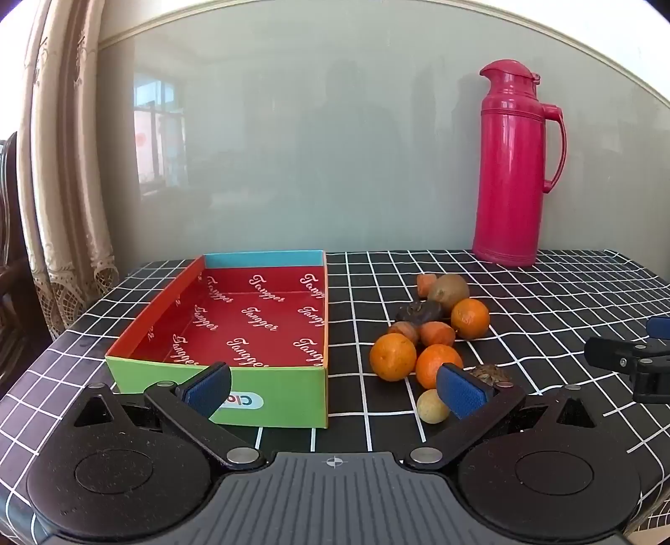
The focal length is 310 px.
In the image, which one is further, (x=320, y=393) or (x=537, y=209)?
(x=537, y=209)

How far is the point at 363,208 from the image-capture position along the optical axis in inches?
23.01

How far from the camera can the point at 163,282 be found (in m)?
0.46

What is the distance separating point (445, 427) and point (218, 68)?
66.6 cm

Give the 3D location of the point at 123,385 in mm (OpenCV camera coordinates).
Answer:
(-161, 73, 191)

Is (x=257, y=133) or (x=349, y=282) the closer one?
(x=349, y=282)

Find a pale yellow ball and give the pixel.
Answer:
[433,406]

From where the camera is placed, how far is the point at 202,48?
1.453 ft

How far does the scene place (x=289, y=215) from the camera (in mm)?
587

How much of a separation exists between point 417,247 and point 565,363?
0.40 m

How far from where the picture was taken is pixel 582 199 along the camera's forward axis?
567 mm

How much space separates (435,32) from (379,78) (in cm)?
16.8

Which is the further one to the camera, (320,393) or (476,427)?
(320,393)

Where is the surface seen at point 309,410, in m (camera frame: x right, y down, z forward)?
(-0.017, 0.082, 0.200)

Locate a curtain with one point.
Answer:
[63,189]

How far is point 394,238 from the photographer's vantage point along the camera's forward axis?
0.61 meters

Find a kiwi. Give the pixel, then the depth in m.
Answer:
[449,290], 0.324 m

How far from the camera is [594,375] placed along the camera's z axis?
0.23 meters

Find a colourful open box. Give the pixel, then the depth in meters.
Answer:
(235, 323), 0.344 meters

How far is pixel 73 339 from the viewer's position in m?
0.30

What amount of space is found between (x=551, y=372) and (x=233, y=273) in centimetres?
39.8

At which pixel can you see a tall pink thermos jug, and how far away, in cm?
(512, 167), 45.0 cm
